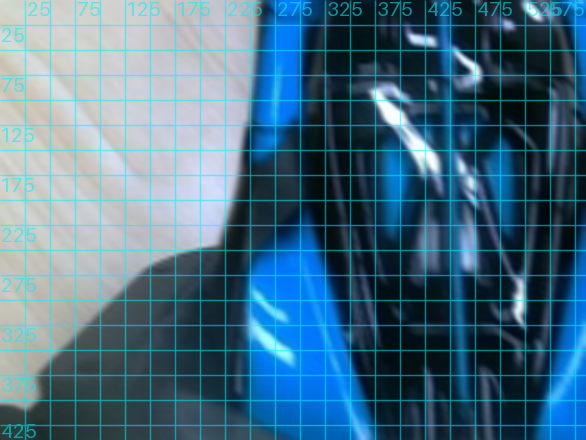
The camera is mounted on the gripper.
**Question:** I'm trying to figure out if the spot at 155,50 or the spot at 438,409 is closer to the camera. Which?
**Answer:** the spot at 438,409

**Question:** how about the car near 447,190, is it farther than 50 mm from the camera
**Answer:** yep

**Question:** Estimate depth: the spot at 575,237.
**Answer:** approximately 74 mm

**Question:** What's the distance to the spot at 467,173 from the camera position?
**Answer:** approximately 77 mm

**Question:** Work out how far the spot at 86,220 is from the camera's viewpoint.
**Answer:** approximately 130 mm

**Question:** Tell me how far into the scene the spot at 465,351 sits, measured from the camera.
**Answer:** approximately 71 mm

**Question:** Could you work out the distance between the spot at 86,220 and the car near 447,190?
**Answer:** approximately 79 mm

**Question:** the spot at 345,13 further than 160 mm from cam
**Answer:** nope

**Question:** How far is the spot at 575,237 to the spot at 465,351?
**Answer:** approximately 20 mm

